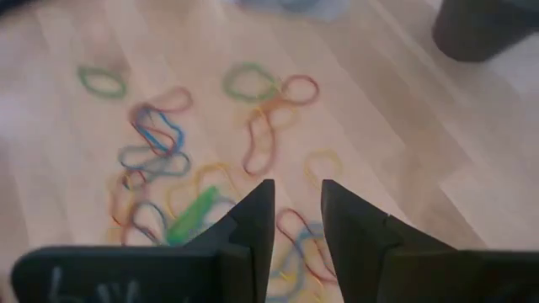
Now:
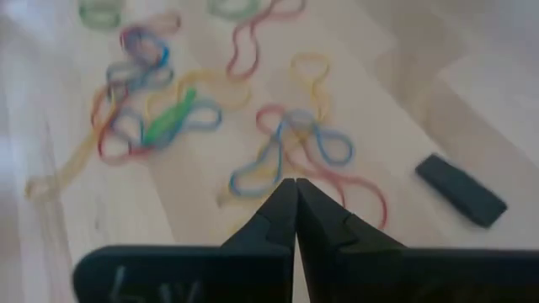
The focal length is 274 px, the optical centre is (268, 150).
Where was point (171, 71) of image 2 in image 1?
[187, 159]
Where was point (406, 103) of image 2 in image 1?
[410, 215]
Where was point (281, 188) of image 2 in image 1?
on the gripper
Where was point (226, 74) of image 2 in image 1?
[244, 169]
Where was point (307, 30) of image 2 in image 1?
[320, 125]
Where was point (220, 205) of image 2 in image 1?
out of view
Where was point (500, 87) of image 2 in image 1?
[490, 203]
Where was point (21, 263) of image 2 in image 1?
out of view
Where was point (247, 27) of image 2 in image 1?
[261, 117]
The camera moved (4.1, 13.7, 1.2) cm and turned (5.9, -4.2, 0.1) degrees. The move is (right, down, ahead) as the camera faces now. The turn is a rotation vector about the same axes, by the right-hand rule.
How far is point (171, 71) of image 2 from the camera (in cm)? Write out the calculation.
Match in image 1: (187, 159)
Lens distortion: small
Corrected for the turn = (187, 159) rotated by (-5.9, 4.2, -0.1) degrees = (208, 187)
Parallax in y = 187 - 71 = 116 px
Pixels from centre = 187 - 150 = 37 px
Depth = (focal length · move down - pixels from centre · move ahead) / parallax = (274 · 13.7 - 37 · 1.2) / 116 = (3753.8 - 44.4) / 116 = 3709.4 / 116 = 32.0 cm
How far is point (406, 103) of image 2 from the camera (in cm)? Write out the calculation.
Match in image 1: (410, 215)
Lens distortion: small
Corrected for the turn = (410, 215) rotated by (-5.9, 4.2, -0.1) degrees = (442, 249)
Parallax in y = 249 - 103 = 146 px
Pixels from centre = 249 - 150 = 99 px
Depth = (focal length · move down - pixels from centre · move ahead) / parallax = (274 · 13.7 - 99 · 1.2) / 146 = (3753.8 - 118.8) / 146 = 3635 / 146 = 24.9 cm
